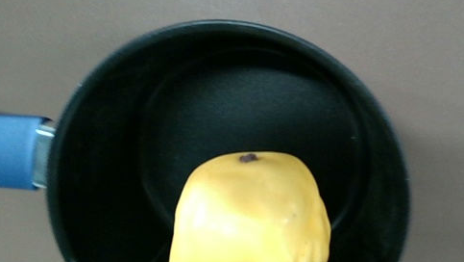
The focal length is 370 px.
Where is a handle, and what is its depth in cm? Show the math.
Position in the image: (1, 141)
Edges: (3, 186), (6, 114)
Span in the image = √((6 - 3)² + (186 - 114)²) = 72 px
Actual span ≈ 3.6 cm
Depth = focal length · actual span / span in the image = 370 · 3.6 / 72 = 18.5 cm
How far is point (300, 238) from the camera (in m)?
0.125
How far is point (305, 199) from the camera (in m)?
0.131
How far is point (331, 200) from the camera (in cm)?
25.0
